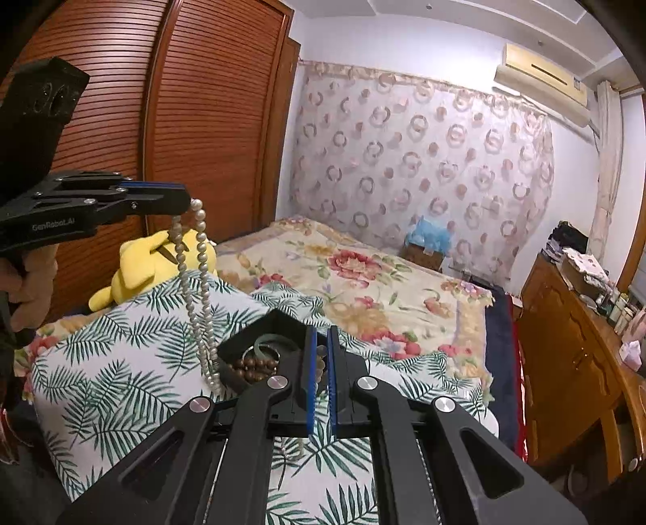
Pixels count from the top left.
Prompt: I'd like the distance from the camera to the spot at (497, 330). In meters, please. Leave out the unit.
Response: 0.92

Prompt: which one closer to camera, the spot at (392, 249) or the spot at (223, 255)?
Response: spot at (223, 255)

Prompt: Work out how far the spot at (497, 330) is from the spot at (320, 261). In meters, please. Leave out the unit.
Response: 0.94

